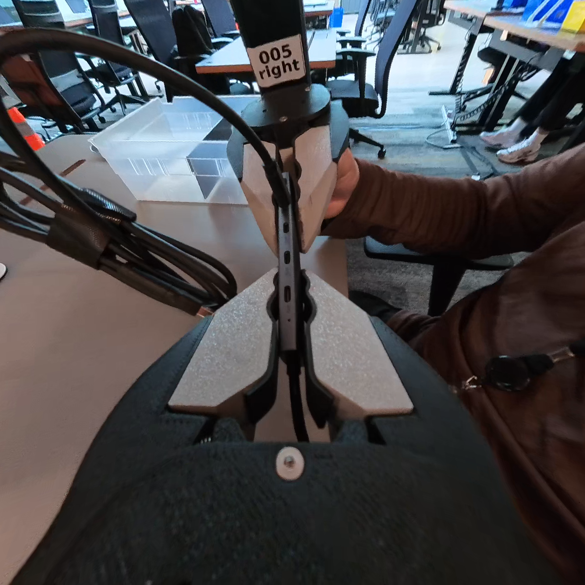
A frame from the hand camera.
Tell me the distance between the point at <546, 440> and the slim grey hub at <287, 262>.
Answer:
My estimate is 26cm.
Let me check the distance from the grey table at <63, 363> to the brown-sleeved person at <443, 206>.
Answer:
My estimate is 48cm.
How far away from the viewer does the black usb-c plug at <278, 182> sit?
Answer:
Somewhere near 13cm.
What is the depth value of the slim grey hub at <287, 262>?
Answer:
12cm, roughly.
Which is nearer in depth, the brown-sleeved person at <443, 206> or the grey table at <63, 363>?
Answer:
The grey table is closest.
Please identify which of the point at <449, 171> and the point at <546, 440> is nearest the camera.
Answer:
The point at <546, 440> is closer.
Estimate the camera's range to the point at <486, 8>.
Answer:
Depth: 196cm.
